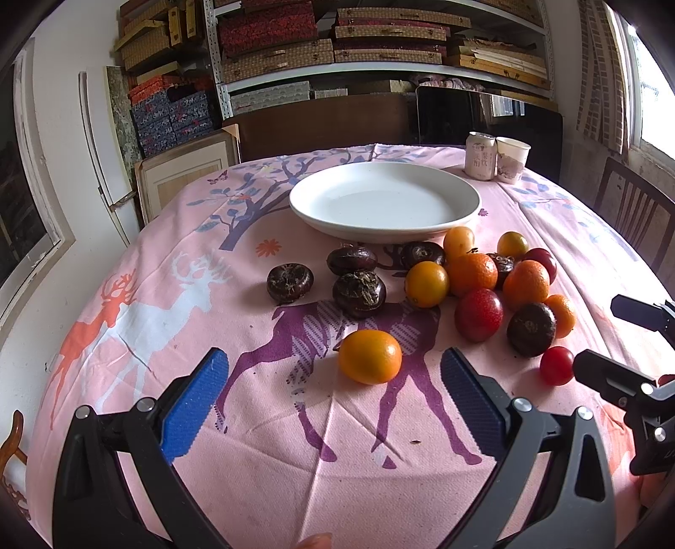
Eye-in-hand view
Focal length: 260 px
[request] Is the camera more than 10 cm away from the point at (434, 332)?
[reply] Yes.
[request] The point at (407, 290) nearer to the lens than the point at (290, 120)?
[reply] Yes.
[request] Is the point at (395, 316) farther from the camera than the point at (201, 228)?
[reply] No.
[request] Work out which of the point at (116, 324) and the point at (449, 353) is closer to the camera.
[reply] The point at (449, 353).
